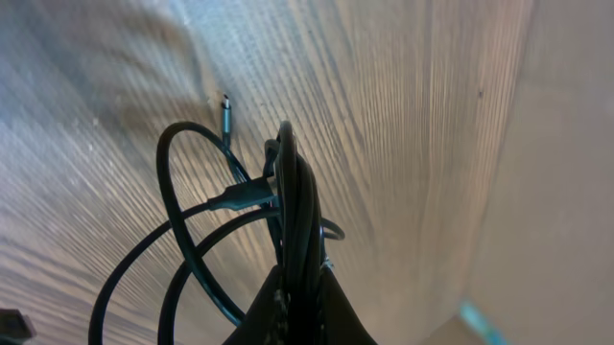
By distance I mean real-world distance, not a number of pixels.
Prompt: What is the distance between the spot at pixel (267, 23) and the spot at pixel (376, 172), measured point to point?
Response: 9 inches

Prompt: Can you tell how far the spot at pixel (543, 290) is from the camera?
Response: 23 inches

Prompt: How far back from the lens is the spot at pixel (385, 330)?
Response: 27 inches

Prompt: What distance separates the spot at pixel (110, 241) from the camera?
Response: 10 inches

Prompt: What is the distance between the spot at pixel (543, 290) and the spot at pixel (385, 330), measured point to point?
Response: 12 inches

